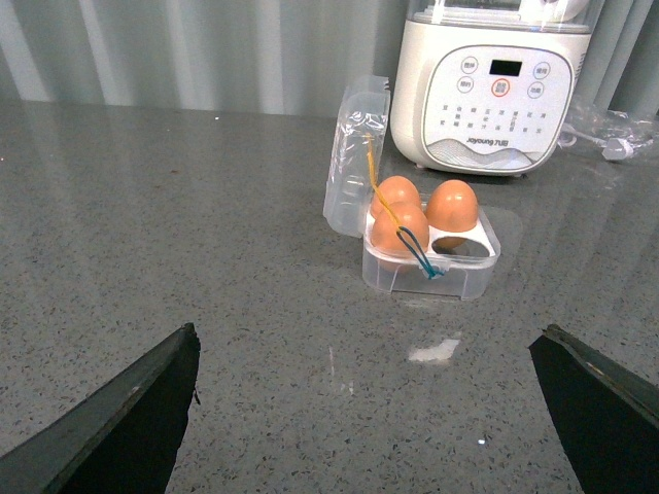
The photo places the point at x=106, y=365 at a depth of 235mm.
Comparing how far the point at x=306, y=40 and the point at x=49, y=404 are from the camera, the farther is the point at x=306, y=40.
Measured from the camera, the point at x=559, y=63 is 414mm away.
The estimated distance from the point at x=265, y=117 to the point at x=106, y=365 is 569mm.
